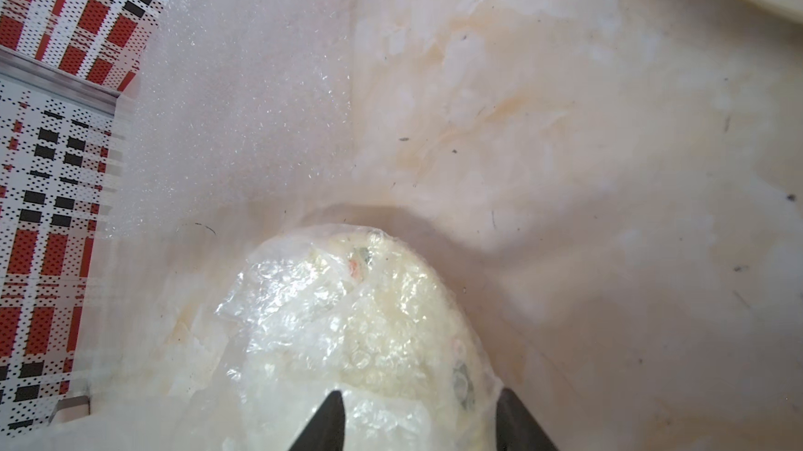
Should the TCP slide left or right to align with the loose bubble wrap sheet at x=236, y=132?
Left
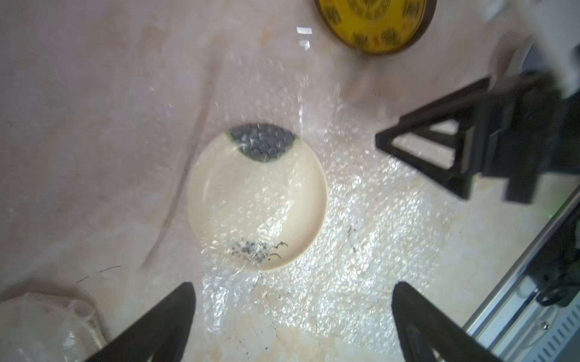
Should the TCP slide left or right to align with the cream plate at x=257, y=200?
Left
